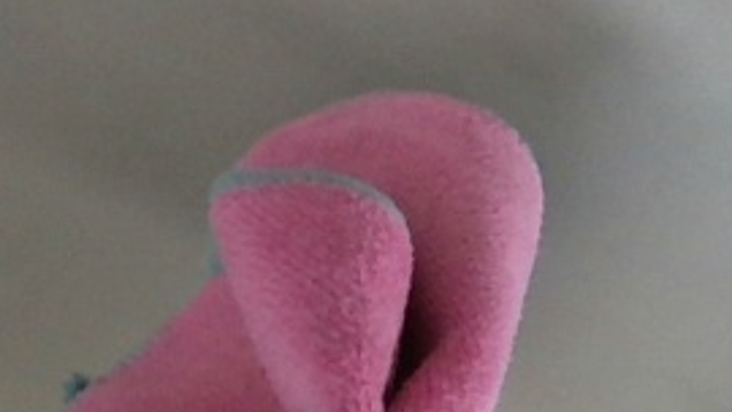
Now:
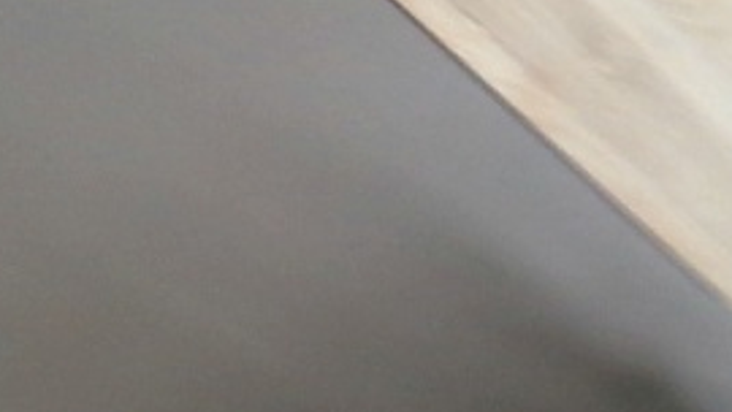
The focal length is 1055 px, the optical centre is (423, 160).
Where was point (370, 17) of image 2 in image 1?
out of view
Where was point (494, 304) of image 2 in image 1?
out of view
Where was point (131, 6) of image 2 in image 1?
out of view
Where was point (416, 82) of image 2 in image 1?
out of view
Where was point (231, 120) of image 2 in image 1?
out of view
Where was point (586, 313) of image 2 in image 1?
out of view
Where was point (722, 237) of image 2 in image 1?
out of view
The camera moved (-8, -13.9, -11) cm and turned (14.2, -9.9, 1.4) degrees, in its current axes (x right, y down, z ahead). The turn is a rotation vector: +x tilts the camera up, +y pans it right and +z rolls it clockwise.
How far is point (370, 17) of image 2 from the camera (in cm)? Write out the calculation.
In image 1: out of view, so can't triangulate
Estimated depth ~ 50.6 cm
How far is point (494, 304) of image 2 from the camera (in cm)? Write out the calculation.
In image 1: out of view, so can't triangulate
Estimated depth ~ 56.0 cm
